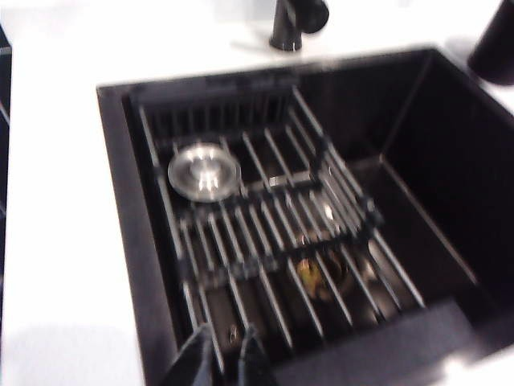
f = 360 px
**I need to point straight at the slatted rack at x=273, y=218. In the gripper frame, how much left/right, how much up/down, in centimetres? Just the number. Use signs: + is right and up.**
[1.8, -15.1]

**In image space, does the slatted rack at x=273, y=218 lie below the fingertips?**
no

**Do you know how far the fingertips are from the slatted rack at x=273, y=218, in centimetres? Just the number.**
33.0

